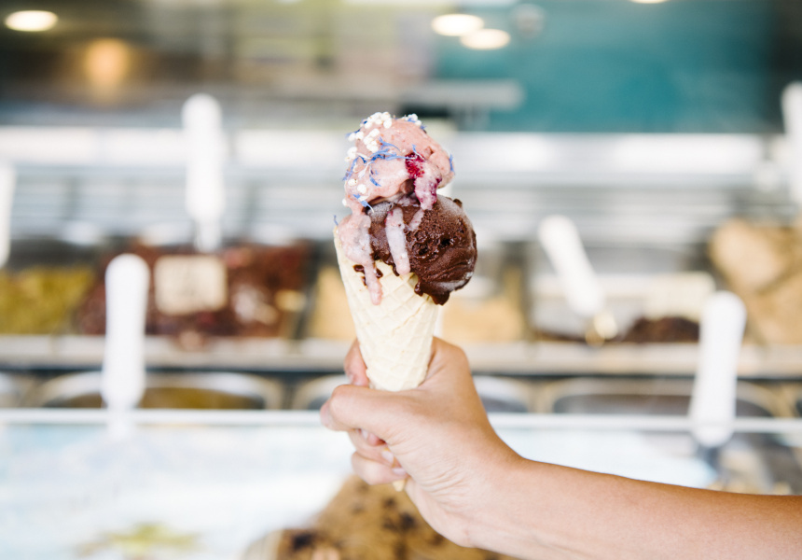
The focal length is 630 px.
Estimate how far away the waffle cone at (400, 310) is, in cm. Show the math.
Edges: (336, 228), (377, 388)
Actual span ≈ 31.4 cm
Apparent span = √((377 - 336)² + (388 - 228)²) = 165 px
Distance from the camera = focal length × actual span / apparent span = 630 × 31.4 / 165 = 119.9 cm
